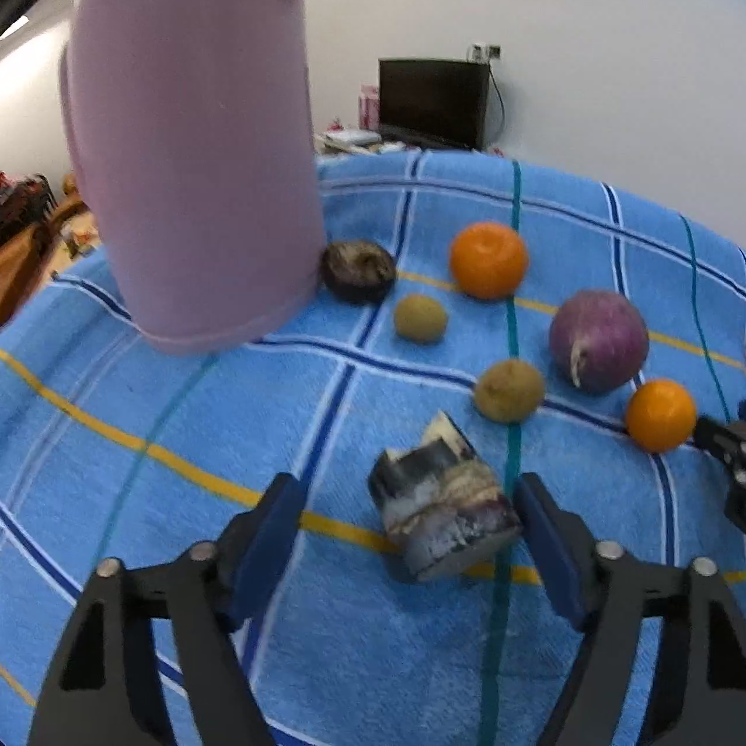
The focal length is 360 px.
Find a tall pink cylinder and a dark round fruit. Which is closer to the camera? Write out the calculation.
Tall pink cylinder: at (200, 163), depth: about 10.8 cm
Dark round fruit: at (359, 272), depth: about 18.5 cm
Compare the depths: 10.8 < 18.5
Answer: tall pink cylinder
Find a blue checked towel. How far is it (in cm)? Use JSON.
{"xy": [124, 513], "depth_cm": 10.9}
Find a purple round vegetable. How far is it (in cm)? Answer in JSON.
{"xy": [598, 341], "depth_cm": 13.9}
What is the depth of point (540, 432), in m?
0.146
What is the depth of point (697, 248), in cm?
20.5
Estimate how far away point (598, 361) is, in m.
0.141
